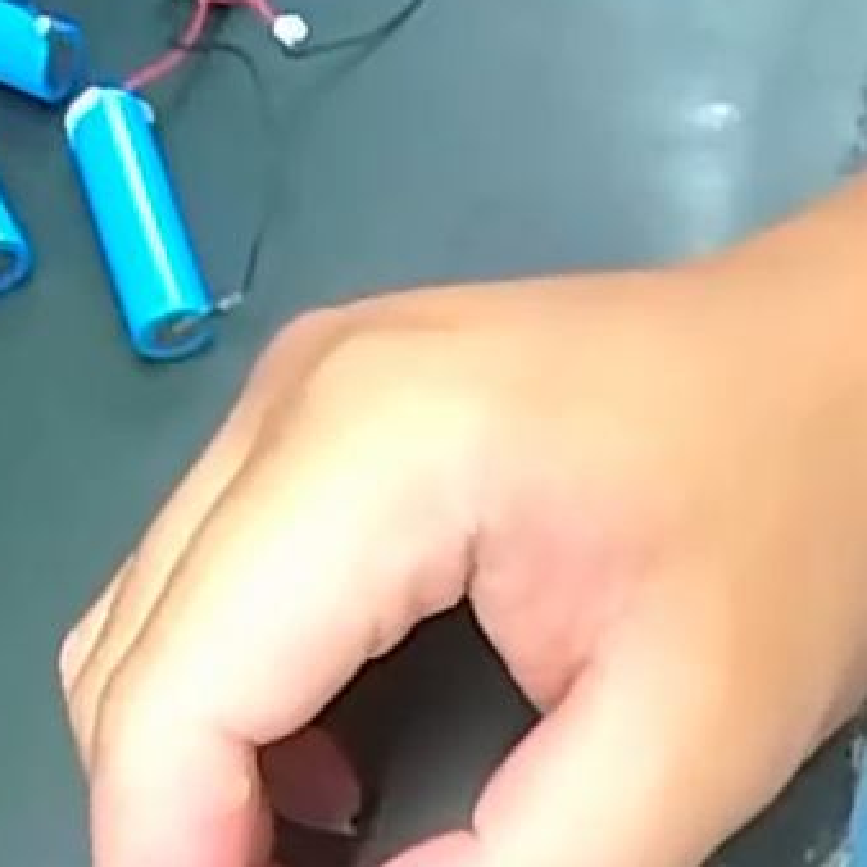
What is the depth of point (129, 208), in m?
0.282
